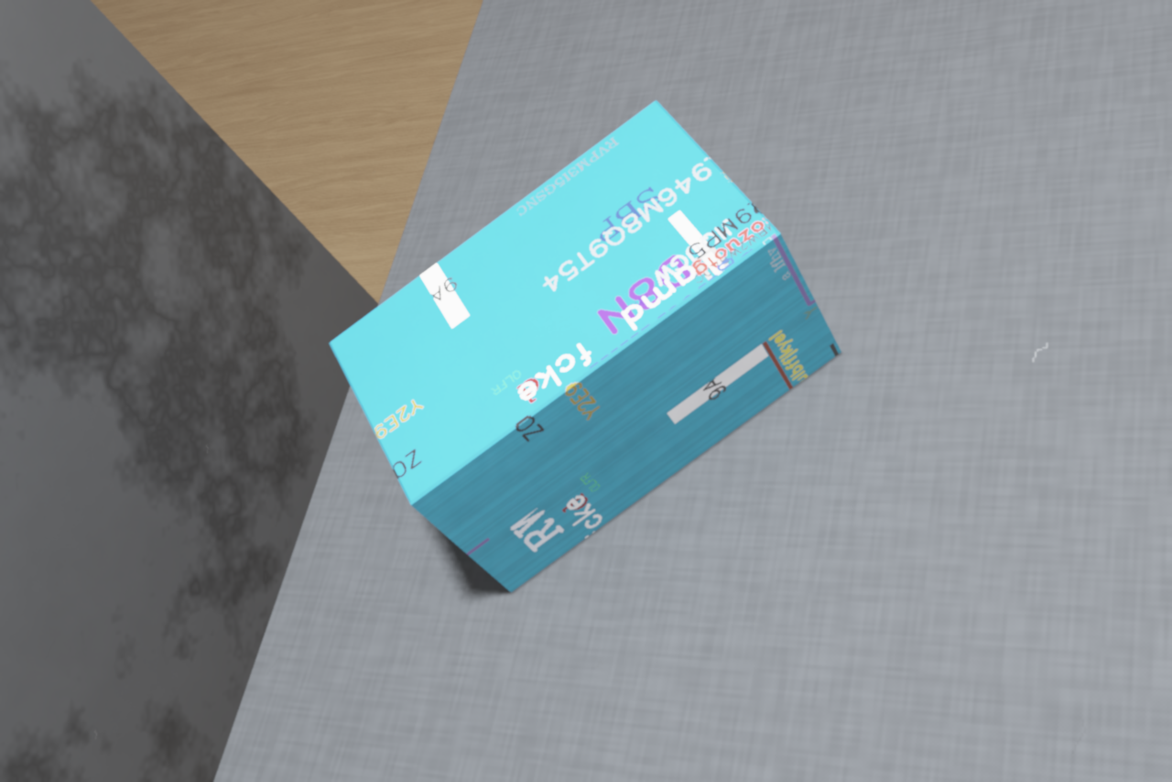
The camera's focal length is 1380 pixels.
Is the camera closer to pixel <752, 193> than to pixel <469, 483>? No.
How far does the camera sit from pixel <297, 693> in inches? Reply in plain English. The depth is 18.6 inches.
Give me the depth of the box at <583, 348>. Give it in inches. Reply in plain English. The depth is 16.1 inches.
